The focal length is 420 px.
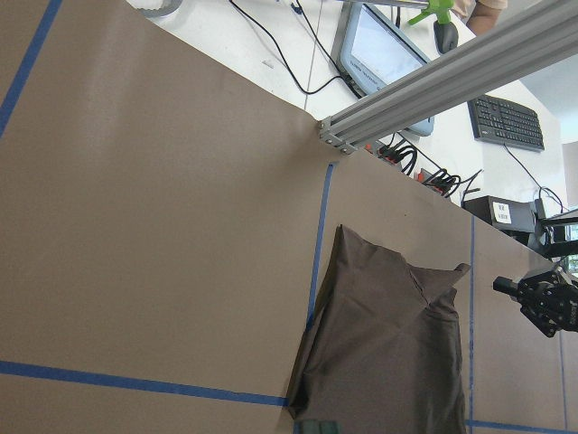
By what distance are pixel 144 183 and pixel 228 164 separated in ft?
0.368

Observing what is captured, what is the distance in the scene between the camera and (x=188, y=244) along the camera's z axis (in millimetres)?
483

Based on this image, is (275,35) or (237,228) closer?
(237,228)

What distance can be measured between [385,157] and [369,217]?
8.46 inches

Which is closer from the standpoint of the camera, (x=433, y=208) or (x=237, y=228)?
(x=237, y=228)

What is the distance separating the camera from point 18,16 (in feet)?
1.371

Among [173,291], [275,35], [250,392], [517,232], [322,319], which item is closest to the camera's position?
[173,291]

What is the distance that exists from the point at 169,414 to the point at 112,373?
0.075 metres

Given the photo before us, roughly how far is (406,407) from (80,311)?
0.495 meters

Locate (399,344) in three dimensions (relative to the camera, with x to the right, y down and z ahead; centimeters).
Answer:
(17.5, 19.8, 66.9)

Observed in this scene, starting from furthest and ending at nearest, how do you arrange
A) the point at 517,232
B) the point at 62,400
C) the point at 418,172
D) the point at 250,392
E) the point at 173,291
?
the point at 517,232, the point at 418,172, the point at 250,392, the point at 173,291, the point at 62,400

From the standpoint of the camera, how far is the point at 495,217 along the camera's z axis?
39.96 inches

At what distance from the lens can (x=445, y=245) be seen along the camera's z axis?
2.629 ft

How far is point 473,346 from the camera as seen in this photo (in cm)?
79.3

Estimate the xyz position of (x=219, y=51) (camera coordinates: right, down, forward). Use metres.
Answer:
(-0.114, -0.276, 0.692)

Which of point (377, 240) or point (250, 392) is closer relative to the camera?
point (250, 392)

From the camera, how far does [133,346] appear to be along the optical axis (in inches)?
16.75

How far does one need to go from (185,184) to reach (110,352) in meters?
0.197

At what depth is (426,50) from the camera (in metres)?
1.099

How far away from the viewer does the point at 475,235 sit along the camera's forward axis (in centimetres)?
87.5

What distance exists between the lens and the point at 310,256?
0.591m

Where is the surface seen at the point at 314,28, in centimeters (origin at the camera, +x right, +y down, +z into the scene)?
(5.1, -38.5, 84.8)

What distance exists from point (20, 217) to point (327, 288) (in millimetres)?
383
